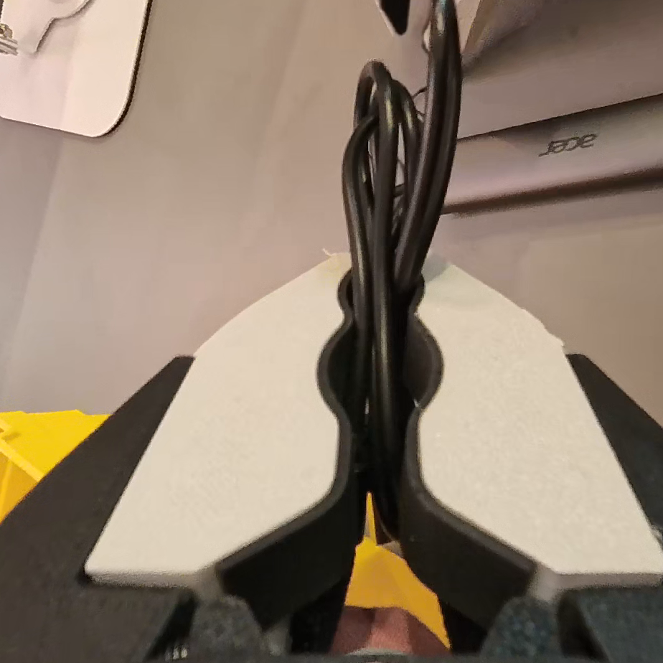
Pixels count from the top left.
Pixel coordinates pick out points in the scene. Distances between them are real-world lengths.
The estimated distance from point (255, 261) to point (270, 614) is 9.4 inches.
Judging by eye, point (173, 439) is 3.2 inches from the camera.
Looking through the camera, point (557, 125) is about 7.7 inches away.
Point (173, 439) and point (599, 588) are 2.2 inches apart.
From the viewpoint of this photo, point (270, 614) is 2.9 inches away.
